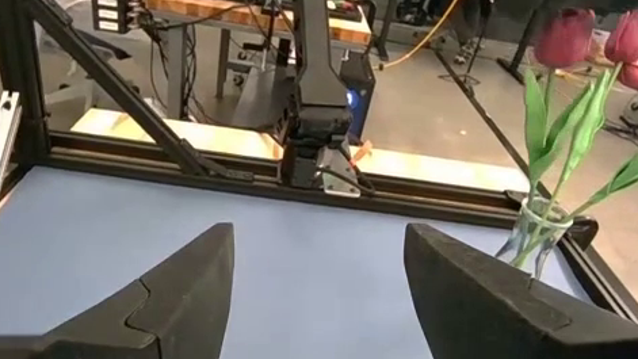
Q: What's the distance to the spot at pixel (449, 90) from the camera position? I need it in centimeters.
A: ~376.0 cm
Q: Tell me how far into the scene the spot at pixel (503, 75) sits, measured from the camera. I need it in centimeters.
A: ~430.8 cm
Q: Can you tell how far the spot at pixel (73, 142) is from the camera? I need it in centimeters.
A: ~59.8 cm
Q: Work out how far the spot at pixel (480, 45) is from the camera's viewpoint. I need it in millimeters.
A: ~4362 mm
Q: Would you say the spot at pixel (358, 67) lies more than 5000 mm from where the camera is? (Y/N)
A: N
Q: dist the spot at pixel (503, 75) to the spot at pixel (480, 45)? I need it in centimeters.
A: ~36.8 cm
